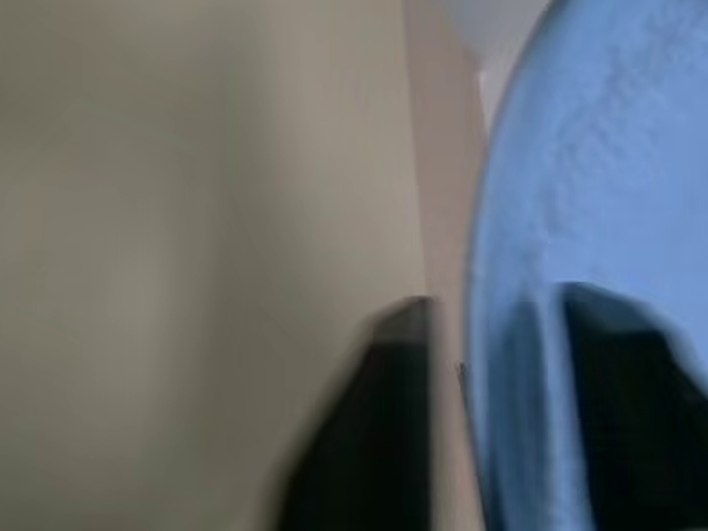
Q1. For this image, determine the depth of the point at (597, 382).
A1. 2.9in.

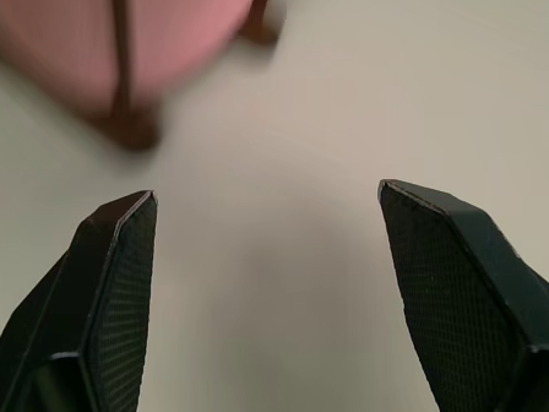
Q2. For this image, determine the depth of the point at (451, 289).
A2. 3.0in.

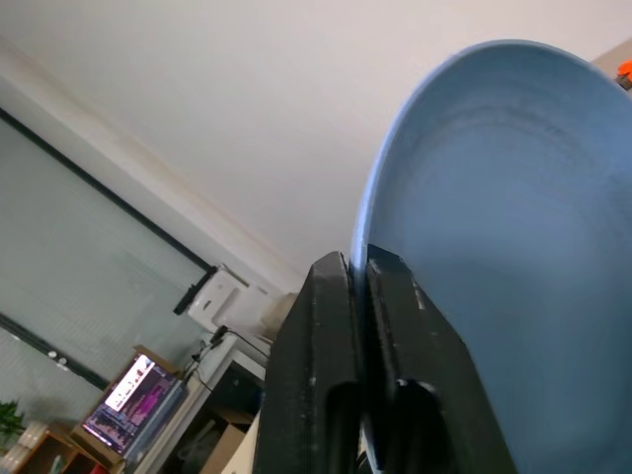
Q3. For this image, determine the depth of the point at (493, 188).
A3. 5.7in.

